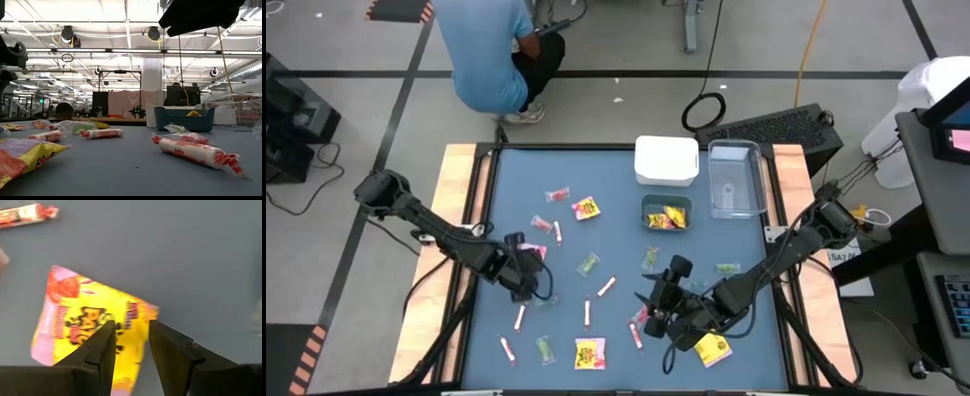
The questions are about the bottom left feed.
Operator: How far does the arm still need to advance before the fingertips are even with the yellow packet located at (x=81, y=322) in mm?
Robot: 12
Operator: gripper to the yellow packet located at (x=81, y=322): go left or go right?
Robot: left
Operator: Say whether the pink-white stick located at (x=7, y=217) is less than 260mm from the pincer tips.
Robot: yes
